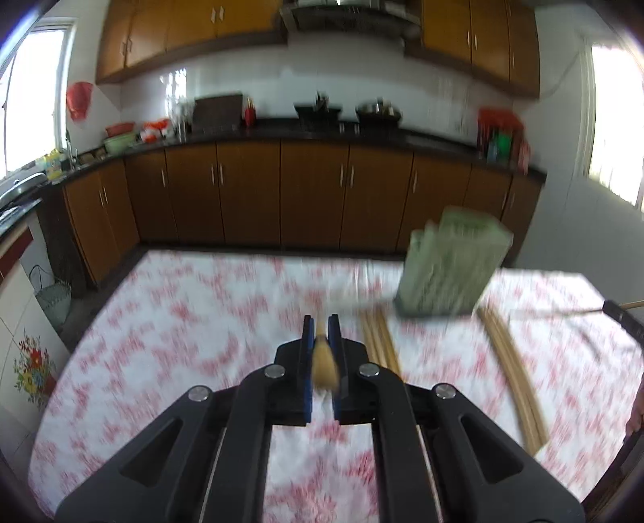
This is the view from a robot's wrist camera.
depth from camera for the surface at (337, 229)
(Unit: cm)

152.8 centimetres.

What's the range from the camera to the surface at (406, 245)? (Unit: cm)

159.0 centimetres.

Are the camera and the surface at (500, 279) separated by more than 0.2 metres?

Yep.

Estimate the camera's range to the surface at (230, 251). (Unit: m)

1.594 metres.

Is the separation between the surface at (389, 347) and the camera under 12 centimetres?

Nope.

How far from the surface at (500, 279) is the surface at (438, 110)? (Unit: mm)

1772 millimetres.

